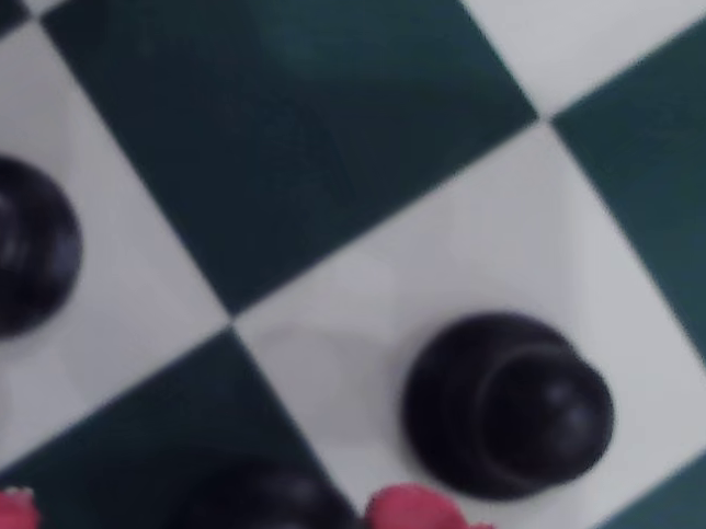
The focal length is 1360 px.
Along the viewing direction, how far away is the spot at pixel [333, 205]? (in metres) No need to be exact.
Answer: 0.13
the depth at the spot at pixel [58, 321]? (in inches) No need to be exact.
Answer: 5
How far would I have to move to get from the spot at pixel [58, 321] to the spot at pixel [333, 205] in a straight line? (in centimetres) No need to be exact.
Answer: 3
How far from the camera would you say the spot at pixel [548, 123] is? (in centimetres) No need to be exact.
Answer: 13
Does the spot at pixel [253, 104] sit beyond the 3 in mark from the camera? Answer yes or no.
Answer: yes
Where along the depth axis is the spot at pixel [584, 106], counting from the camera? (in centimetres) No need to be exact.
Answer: 13
